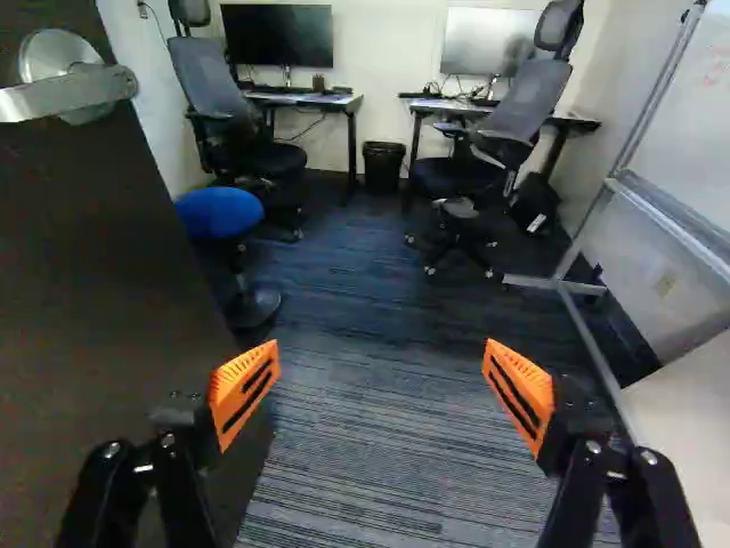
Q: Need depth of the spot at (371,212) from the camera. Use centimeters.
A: The spot at (371,212) sits about 222.8 cm away.
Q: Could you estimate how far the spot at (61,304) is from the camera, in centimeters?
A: I'd say 26.8 cm.
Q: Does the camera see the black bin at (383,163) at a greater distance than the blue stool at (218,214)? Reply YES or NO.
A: YES
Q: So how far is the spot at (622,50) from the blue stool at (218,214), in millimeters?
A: roughly 2418 mm
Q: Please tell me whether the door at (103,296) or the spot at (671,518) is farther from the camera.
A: The door at (103,296), by depth.
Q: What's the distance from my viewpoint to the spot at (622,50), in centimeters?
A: Depth: 156.8 cm.
